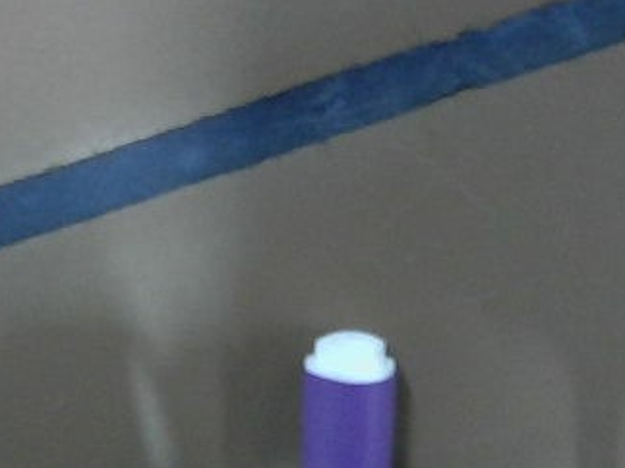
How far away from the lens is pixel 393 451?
0.532ft

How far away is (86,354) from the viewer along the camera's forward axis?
6.21 inches

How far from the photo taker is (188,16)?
0.497ft

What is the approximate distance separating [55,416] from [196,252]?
39 mm

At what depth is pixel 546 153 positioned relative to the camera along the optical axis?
156 mm

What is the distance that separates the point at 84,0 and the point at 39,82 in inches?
0.62

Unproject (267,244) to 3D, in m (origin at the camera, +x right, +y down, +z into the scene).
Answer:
(-0.008, 0.002, 0.157)

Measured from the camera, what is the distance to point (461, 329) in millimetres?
160

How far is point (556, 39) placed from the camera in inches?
6.08

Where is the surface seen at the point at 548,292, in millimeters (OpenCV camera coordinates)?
(42, 11, 159)

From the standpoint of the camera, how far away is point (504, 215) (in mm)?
157

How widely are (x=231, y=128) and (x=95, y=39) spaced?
0.089 feet

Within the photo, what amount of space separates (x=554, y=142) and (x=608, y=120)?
0.010 m

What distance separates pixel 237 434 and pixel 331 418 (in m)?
0.020

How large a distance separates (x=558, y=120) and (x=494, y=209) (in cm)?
1.9

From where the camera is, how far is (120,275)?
15.6 centimetres

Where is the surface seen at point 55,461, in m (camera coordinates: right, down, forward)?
(-0.046, 0.041, 0.160)

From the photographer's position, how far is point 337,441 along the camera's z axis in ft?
0.500
